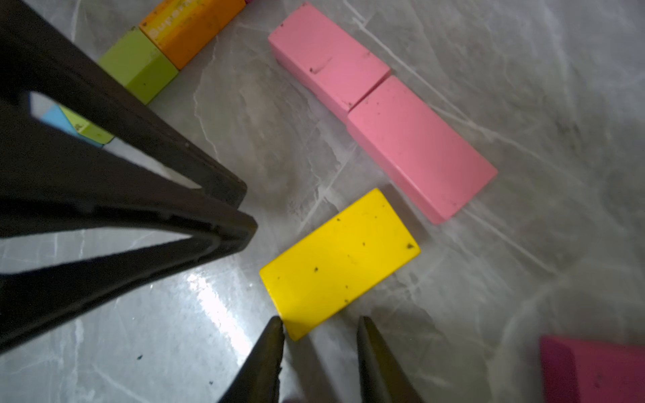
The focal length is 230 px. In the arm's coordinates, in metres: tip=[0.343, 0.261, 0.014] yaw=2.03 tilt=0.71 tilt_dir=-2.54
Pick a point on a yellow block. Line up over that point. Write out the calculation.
Yellow block: pixel (340, 262)
Spot straight below the gripper: (323, 326)
Offset right in the image ≈ 0.008 m
Offset up in the image ≈ 0.026 m
Image right, in the arm's axes = (cos(yaw), sin(yaw)) = (cos(2.03), sin(2.03)) = (-0.443, 0.896)
Image up, in the arm's axes = (-sin(yaw), cos(yaw)) = (-0.896, -0.443)
Move = offset right × image right + offset up × image up = 0.008 × (-0.443, 0.896) + 0.026 × (-0.896, -0.443) = (-0.027, -0.004) m
Goal = tip + move = (0.343, 0.261) + (-0.027, -0.004) = (0.316, 0.257) m
Distance to move = √((-0.027)² + (-0.004)²) = 0.027 m
Lined up to begin with (within 0.02 m)? 0.027 ≥ 0.02, so no
